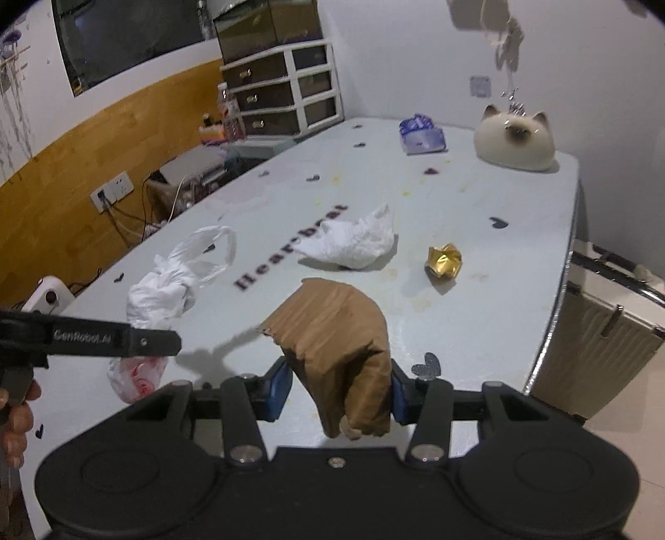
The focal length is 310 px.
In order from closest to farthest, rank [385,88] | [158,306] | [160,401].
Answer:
[160,401]
[158,306]
[385,88]

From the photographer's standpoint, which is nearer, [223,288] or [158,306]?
[158,306]

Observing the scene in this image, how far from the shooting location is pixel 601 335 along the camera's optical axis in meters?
0.524

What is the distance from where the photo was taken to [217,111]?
1078 millimetres

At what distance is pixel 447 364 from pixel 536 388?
0.787 meters

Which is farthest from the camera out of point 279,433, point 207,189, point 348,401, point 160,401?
point 207,189

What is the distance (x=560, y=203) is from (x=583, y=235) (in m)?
0.356

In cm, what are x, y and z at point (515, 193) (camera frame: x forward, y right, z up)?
(44.6, 29.9, 16.1)

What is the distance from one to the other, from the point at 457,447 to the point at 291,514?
8.43 inches

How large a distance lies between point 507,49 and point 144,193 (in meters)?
1.269

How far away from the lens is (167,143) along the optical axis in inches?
38.80

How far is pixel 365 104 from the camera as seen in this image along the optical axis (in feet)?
2.798

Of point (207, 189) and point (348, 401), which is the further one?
point (207, 189)

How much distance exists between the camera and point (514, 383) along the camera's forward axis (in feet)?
0.773

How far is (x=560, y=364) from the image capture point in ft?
2.218

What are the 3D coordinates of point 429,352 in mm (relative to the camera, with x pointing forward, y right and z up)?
(279, 85, -60)

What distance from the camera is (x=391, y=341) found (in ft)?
0.975

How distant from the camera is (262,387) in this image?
99 mm

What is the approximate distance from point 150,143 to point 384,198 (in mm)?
999

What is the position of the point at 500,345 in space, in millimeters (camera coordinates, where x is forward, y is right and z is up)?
(266, 155, -55)

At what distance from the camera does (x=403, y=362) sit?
0.278m

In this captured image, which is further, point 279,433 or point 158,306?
point 279,433

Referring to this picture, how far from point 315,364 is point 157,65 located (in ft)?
4.326
